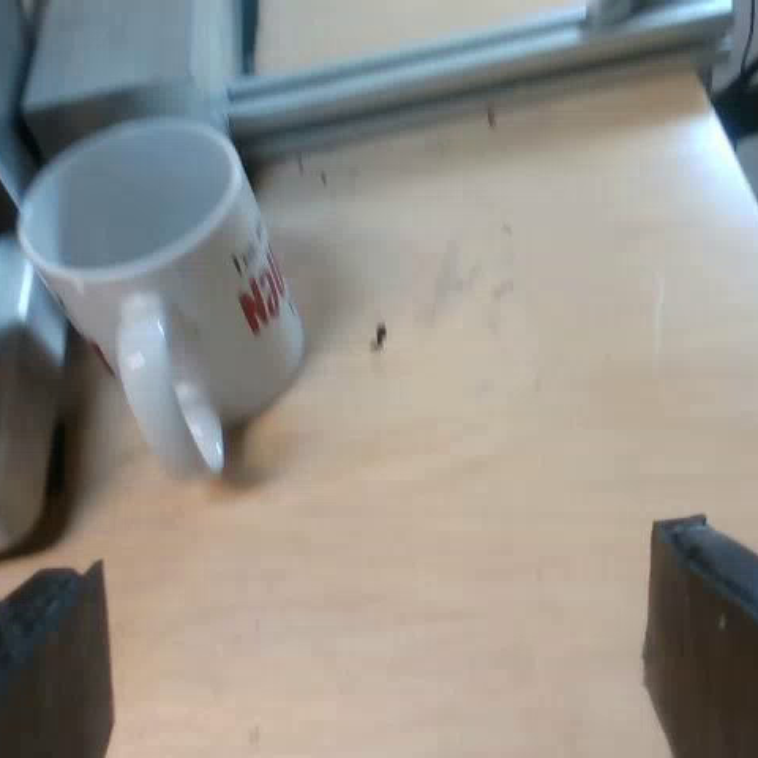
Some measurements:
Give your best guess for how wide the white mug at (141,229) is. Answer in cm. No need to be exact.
7 centimeters
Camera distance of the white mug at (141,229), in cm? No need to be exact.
38 centimeters
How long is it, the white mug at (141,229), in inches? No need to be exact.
5 inches
